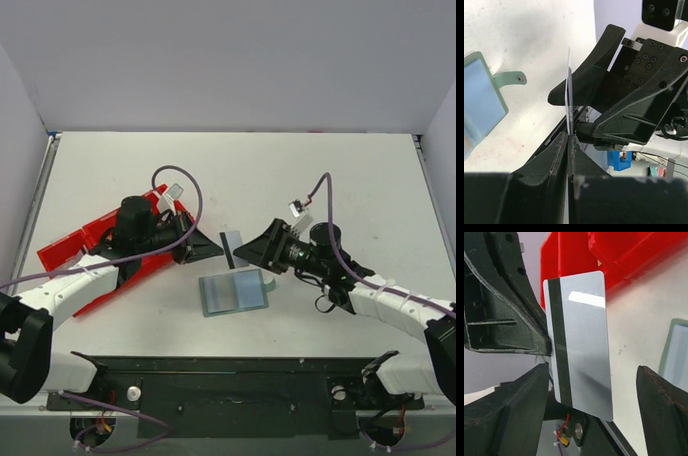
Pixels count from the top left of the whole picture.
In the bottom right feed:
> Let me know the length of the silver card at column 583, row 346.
Maybe 85 mm.
